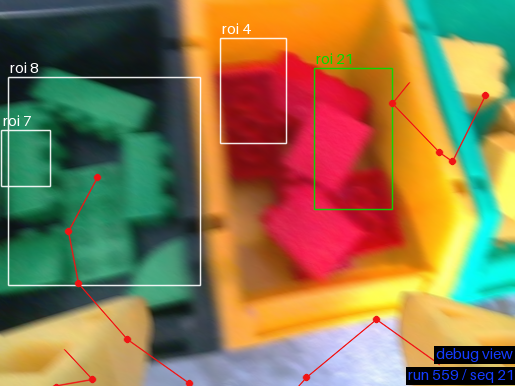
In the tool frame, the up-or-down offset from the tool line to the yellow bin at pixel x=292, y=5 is 63 mm up.
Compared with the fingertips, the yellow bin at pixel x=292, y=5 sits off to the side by 11 mm to the right.
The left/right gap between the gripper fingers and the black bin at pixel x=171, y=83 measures 47 mm to the left.
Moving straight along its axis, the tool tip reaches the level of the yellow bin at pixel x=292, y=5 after 159 mm.
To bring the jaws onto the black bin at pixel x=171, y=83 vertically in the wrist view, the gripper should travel 31 mm up.
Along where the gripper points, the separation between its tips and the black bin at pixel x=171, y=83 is 111 mm.
